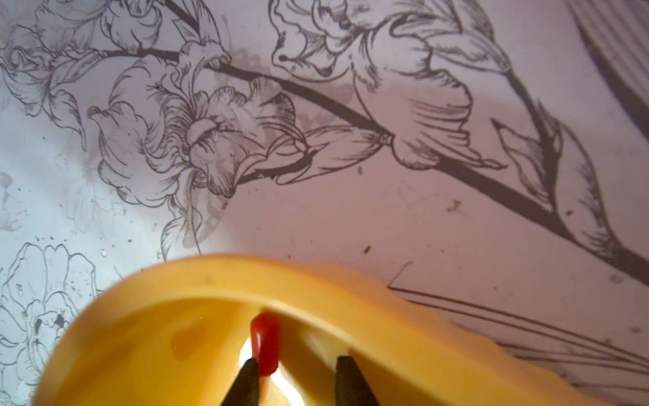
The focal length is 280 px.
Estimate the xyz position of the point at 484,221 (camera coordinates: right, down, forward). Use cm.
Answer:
(5.0, 0.6, 9.3)

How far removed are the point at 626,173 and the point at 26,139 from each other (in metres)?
0.264

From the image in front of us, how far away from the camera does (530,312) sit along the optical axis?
3.50 inches

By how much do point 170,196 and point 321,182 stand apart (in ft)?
0.233

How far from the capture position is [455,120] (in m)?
0.096

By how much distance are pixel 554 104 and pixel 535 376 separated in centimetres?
7.5

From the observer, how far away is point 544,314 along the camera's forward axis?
88 mm

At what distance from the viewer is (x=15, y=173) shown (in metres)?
0.148

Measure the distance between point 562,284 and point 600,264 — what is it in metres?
0.010

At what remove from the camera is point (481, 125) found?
9.4cm

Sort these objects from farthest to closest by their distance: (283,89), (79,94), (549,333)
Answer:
(79,94) > (283,89) > (549,333)

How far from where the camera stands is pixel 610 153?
8.7 centimetres

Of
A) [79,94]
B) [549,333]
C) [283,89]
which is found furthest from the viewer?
[79,94]

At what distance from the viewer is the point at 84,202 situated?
0.439 feet

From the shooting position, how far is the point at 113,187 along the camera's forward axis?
0.129m

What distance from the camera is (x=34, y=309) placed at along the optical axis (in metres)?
0.141

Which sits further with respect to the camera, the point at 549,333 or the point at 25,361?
the point at 25,361

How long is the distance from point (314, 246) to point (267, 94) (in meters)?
0.059

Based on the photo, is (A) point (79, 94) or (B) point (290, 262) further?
(A) point (79, 94)

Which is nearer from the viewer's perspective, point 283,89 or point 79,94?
point 283,89

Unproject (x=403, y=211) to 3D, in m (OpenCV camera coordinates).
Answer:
(0.027, 0.003, 0.098)

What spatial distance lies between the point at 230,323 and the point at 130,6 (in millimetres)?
147

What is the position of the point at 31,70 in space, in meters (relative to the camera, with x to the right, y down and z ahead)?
(-0.167, -0.071, 0.146)
